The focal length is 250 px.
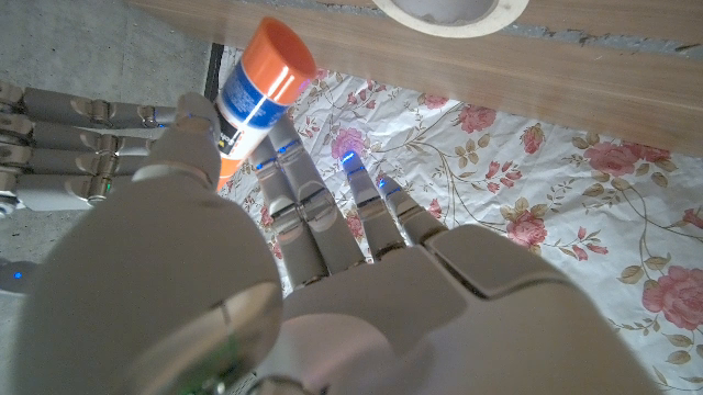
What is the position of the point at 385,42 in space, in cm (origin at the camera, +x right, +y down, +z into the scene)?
(5.3, -20.0, 33.2)

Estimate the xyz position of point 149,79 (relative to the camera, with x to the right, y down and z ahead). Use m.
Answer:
(-0.536, -0.311, 0.672)

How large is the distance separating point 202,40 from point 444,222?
0.825m

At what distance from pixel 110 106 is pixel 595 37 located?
0.388 meters

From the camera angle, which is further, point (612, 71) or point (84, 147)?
point (612, 71)

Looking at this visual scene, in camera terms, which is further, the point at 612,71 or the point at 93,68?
the point at 93,68

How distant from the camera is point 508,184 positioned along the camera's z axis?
436 millimetres

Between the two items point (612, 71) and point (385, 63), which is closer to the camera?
point (612, 71)

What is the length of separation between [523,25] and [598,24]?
0.158 feet

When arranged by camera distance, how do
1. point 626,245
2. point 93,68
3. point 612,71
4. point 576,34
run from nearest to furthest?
point 576,34, point 612,71, point 626,245, point 93,68

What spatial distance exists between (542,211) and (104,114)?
56.6 cm

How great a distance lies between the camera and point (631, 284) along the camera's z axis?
362 mm

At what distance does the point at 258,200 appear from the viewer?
28.19 inches

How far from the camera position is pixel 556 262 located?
0.402 metres

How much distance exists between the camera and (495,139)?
1.468ft

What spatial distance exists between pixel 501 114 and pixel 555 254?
0.778ft

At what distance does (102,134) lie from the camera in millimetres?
187

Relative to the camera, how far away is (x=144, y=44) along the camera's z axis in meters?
0.641

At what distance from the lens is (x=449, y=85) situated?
40.7 centimetres

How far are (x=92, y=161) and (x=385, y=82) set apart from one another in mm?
484

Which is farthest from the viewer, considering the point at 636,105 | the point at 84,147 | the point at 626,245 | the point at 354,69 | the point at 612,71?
the point at 354,69

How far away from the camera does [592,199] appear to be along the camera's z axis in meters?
0.385

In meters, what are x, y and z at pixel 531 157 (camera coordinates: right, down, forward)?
(0.320, -0.072, 0.425)
